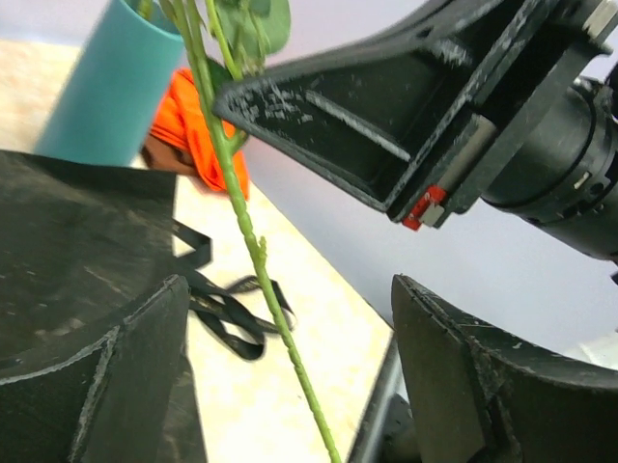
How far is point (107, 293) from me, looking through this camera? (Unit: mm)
roughly 393mm

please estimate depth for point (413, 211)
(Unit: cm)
roughly 16.8cm

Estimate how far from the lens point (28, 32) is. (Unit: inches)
roughly 22.8in

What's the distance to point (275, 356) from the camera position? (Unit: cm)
roughly 50.7cm

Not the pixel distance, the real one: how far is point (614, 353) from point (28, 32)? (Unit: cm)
roughly 82.6cm

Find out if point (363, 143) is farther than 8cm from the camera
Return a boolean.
true

